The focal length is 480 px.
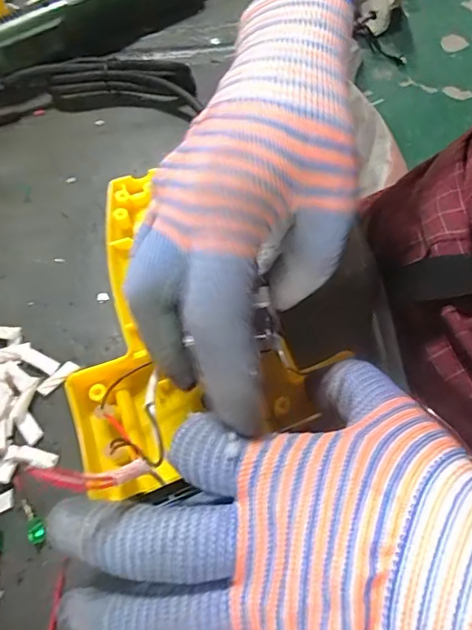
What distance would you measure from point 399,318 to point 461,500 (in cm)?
15.2

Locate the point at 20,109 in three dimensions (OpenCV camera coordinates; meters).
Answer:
(-0.156, -0.153, 0.347)

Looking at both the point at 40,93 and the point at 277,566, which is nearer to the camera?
the point at 277,566

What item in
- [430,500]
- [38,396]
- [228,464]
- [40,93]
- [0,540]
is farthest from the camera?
[40,93]

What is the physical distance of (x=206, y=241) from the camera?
0.16 metres

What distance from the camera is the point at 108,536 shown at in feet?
0.59

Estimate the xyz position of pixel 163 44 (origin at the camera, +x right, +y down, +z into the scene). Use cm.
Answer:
(-5.8, -22.0, 36.6)

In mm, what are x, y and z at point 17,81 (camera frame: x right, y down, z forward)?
(-152, -167, 331)

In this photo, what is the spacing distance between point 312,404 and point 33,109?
0.958 ft

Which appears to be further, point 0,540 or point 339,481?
point 0,540

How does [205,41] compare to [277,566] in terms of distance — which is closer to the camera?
[277,566]

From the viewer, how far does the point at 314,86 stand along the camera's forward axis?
0.17 metres

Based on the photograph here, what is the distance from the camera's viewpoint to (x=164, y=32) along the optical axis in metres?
0.37

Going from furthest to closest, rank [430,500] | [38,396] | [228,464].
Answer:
[38,396], [228,464], [430,500]

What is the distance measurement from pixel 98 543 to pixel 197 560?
3.5 cm

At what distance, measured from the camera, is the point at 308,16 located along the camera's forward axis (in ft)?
0.56

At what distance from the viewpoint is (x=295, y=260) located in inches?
7.45

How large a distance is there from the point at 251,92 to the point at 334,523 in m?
0.15

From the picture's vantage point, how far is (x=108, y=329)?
10.61 inches

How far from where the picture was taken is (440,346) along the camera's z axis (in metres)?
0.30

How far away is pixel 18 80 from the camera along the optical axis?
330mm

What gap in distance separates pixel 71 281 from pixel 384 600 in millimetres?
217

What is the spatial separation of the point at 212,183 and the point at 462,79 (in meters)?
1.61
